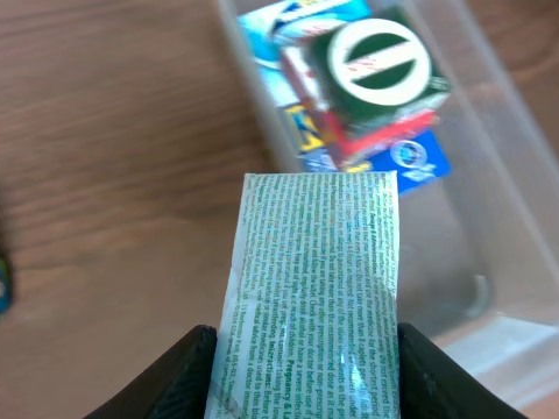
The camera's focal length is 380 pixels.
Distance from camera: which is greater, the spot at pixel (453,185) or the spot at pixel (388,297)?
the spot at pixel (453,185)

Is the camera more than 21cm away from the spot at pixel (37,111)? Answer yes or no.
yes

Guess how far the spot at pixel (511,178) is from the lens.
29.5cm

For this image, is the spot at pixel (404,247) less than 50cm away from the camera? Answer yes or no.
yes

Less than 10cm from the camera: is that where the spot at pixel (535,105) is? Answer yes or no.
no

